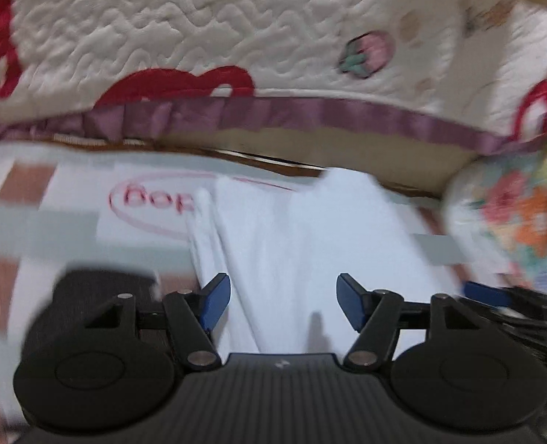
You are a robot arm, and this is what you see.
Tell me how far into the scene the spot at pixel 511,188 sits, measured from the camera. Around 18.3 in
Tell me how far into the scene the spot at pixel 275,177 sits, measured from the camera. Around 13.4 in
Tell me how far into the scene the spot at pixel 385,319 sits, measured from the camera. Around 3.1 in
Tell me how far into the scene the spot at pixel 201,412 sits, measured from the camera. Around 1.7 in
